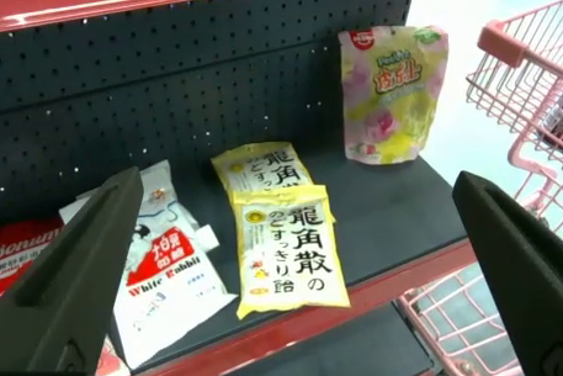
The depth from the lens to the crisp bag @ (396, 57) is 58.6 centimetres.
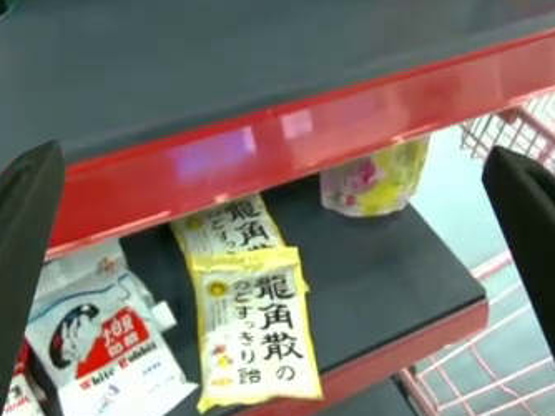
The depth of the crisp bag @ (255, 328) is 62.1 centimetres.
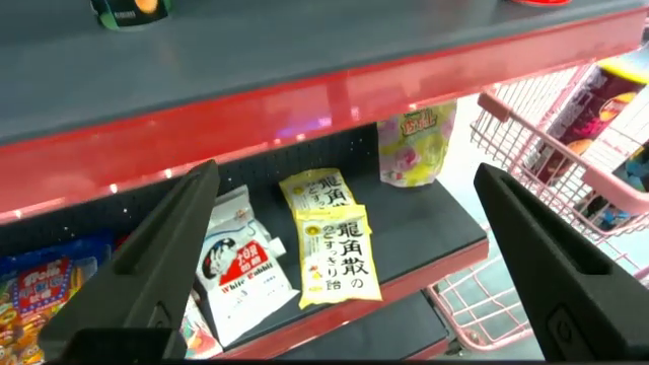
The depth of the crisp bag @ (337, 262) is 57.0 centimetres.
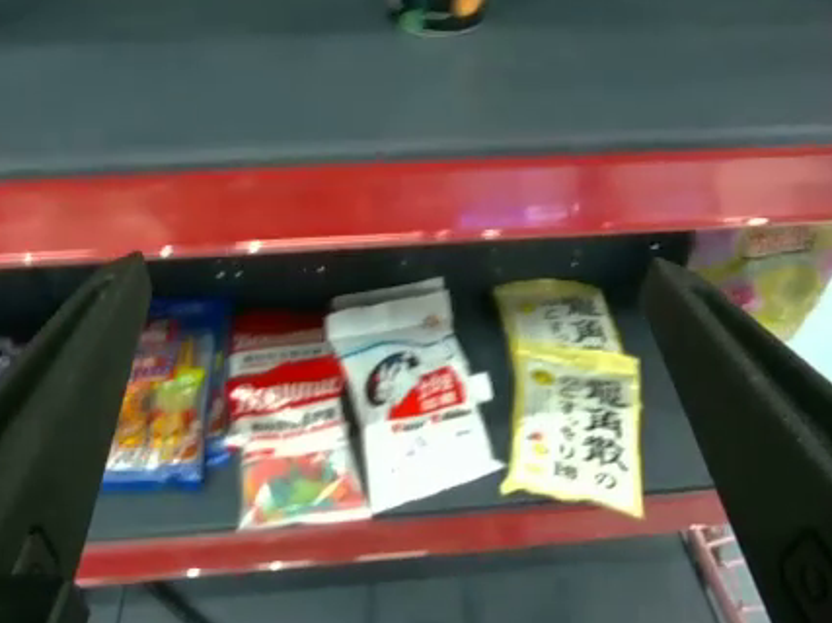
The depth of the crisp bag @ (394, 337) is 69.7 centimetres.
